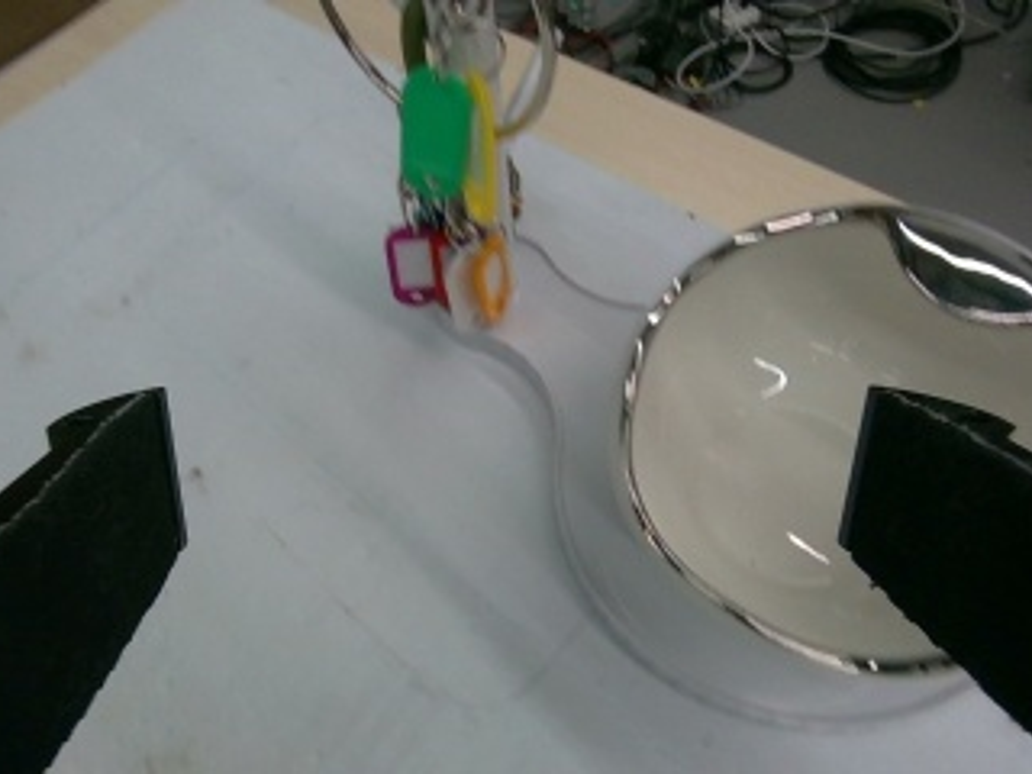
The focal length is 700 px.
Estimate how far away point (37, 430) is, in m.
0.335
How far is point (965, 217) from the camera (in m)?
1.048
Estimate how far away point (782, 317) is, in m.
0.230
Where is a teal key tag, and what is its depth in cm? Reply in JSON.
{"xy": [436, 104], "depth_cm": 21.6}
